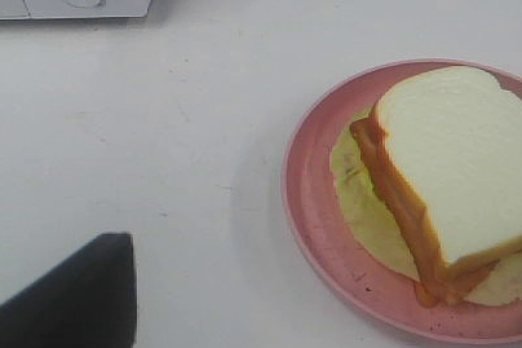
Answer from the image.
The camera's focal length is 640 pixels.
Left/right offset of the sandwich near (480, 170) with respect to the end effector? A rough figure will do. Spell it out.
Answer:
nine centimetres to the right
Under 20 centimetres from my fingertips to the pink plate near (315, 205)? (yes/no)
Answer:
no
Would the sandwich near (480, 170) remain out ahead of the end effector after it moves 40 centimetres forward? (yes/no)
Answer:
no
